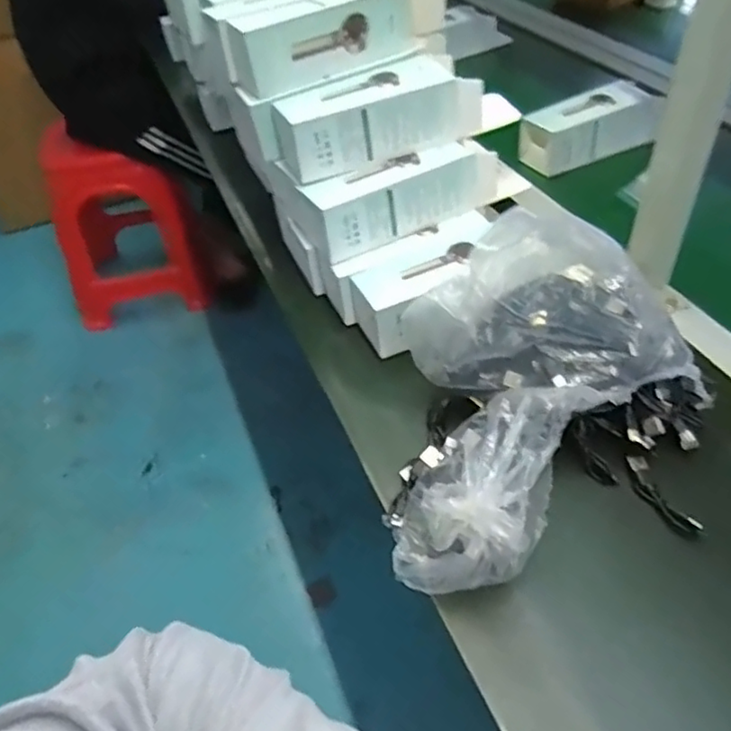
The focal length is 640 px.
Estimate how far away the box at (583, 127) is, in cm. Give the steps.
Edge pixels: (518, 151), (664, 100)
True size ≈ 19.8 cm
Size in the image = √((664 - 518)² + (151 - 100)²) = 155 px
Distance = focal length × true size / size in the image = 640 × 19.8 / 155 = 81.8 cm
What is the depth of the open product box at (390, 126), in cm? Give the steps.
Edge pixels: (279, 149), (482, 82)
True size ≈ 20.8 cm
Size in the image = √((482 - 279)² + (149 - 82)²) = 214 px
Distance = focal length × true size / size in the image = 640 × 20.8 / 214 = 62.2 cm
